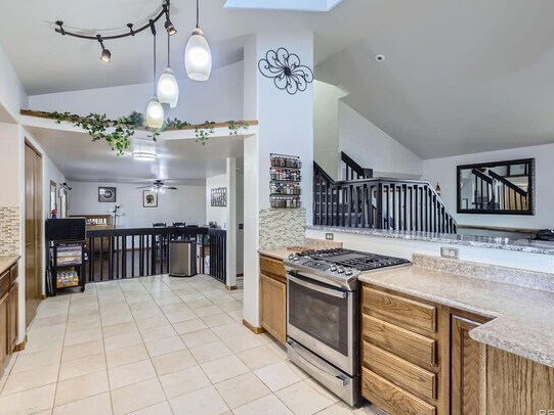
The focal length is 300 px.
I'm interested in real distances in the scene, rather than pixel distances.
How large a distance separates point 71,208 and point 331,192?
870 centimetres

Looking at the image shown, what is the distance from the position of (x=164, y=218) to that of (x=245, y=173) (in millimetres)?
7731

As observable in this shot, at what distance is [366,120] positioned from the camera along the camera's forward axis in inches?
231

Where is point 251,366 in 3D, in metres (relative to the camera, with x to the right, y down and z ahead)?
(-0.22, 1.37, 2.61)

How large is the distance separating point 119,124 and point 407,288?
10.6 ft

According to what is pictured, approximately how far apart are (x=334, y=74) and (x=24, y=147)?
13.8ft

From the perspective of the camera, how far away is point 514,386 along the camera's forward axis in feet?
3.73

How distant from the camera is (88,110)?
3.92 meters

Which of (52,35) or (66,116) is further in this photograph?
(66,116)

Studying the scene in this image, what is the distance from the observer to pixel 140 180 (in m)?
8.73

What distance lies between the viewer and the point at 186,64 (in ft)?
5.74

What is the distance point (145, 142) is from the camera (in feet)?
12.2

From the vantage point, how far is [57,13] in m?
2.17

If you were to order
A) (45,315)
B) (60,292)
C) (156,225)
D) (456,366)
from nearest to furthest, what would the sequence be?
(456,366) → (45,315) → (60,292) → (156,225)

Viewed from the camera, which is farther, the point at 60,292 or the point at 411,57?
the point at 60,292

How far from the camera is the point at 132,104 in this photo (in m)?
4.14

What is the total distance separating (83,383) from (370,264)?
2374 millimetres

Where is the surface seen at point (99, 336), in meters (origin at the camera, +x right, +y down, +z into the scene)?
(-1.86, 1.36, 3.18)

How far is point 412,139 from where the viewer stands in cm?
589

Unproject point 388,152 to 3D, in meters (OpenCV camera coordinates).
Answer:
(2.26, -1.11, 6.12)

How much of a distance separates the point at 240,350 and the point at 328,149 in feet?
13.2

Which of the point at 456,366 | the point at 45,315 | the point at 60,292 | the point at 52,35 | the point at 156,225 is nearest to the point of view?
the point at 456,366

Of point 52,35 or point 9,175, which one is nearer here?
point 52,35
